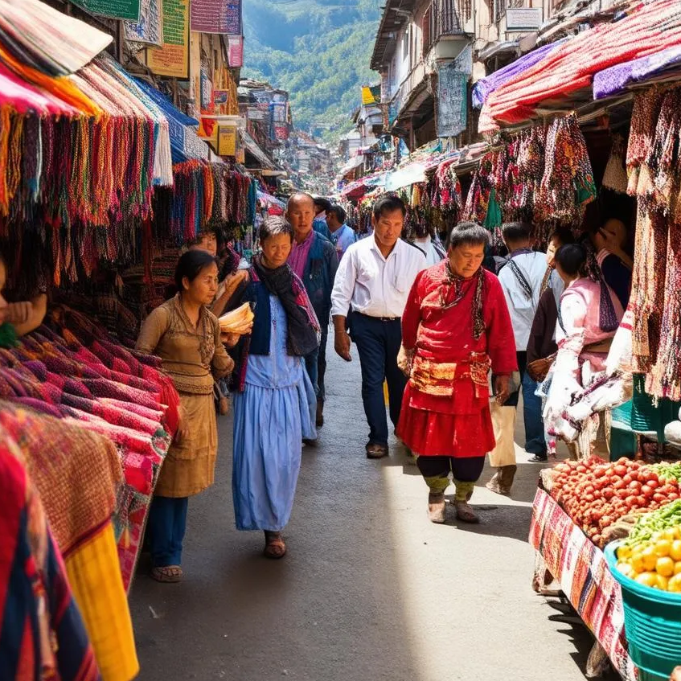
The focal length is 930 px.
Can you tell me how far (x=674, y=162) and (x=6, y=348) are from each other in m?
2.76

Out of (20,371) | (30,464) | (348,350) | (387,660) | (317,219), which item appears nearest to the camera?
(30,464)

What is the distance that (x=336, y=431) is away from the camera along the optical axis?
8.62 m

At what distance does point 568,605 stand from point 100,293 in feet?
10.3

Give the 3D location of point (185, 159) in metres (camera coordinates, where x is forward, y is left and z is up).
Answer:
(5.91, 0.99, 1.15)

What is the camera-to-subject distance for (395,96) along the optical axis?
34441 millimetres

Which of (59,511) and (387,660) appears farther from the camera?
(387,660)

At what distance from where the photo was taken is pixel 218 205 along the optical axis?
335 inches

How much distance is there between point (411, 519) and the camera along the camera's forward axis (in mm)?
5927

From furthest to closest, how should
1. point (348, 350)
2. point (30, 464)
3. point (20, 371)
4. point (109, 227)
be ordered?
point (348, 350) → point (109, 227) → point (20, 371) → point (30, 464)

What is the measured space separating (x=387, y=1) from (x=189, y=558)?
28735mm

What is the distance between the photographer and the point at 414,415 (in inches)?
235

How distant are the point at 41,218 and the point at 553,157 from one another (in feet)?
10.1

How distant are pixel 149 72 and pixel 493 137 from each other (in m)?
3.00

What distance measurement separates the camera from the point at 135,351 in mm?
4176

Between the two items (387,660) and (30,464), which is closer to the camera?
(30,464)

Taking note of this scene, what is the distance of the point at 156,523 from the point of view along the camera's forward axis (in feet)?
15.6

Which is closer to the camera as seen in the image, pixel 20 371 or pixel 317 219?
pixel 20 371

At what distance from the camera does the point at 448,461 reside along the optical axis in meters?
5.97

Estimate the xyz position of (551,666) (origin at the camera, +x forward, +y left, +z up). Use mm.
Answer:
(3916, -898, -1383)

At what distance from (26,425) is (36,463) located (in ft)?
0.29

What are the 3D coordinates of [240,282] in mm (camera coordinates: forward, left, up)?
(5187, 558, 324)

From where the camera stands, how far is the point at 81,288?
537 centimetres
